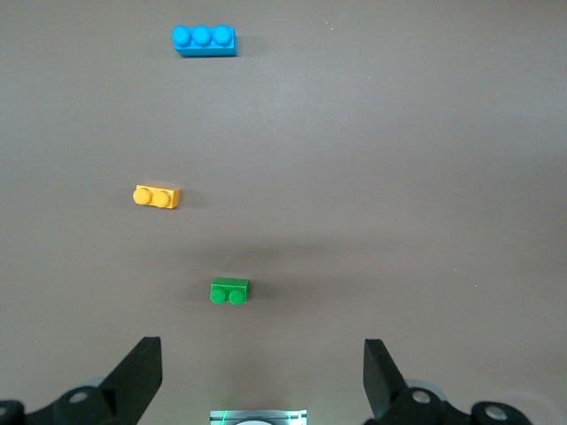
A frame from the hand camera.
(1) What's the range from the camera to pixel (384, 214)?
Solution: 0.626 m
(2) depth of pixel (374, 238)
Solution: 0.634 m
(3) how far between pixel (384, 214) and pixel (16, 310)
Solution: 0.713 m
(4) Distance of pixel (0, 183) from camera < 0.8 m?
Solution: yes
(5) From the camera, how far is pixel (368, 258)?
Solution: 0.641 m
